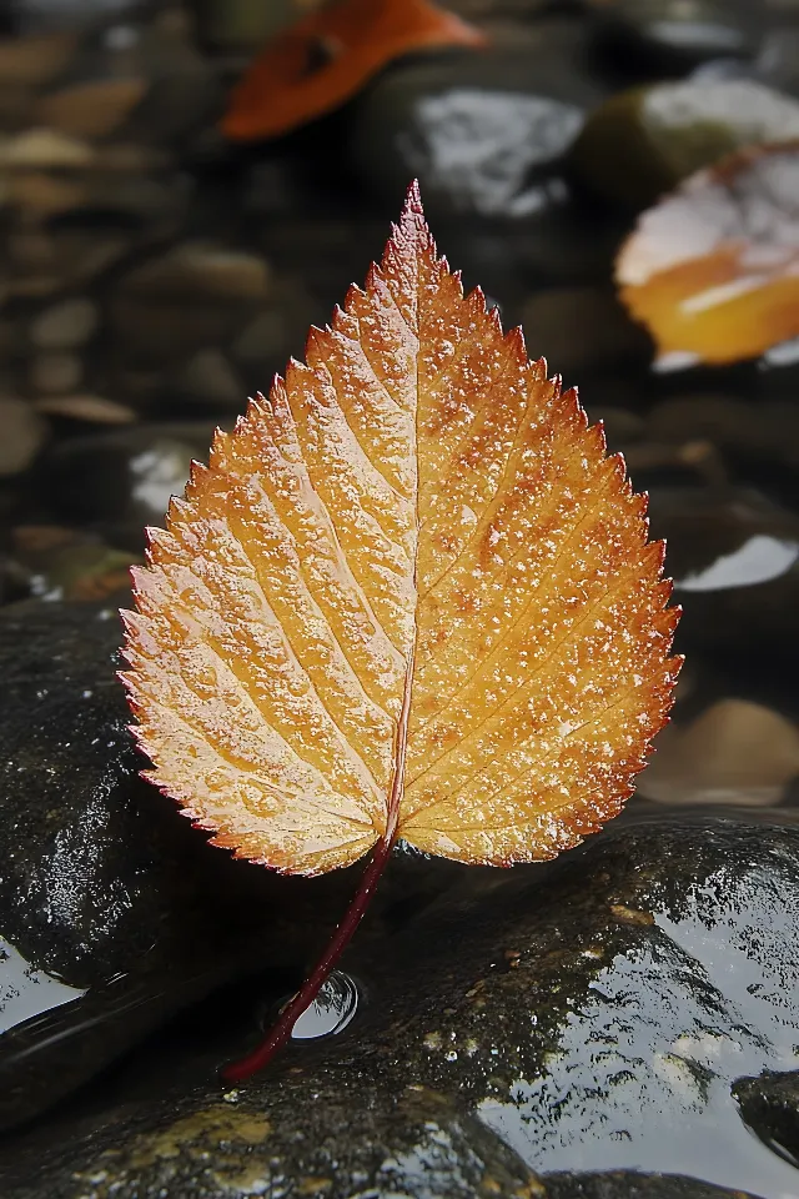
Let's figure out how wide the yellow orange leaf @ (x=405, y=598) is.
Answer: The yellow orange leaf @ (x=405, y=598): about 6.2 cm.
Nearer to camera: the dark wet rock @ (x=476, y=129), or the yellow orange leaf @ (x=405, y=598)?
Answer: Looks like the yellow orange leaf.
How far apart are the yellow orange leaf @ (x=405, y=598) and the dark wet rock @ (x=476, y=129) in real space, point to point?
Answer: They're about 22.7 cm apart.
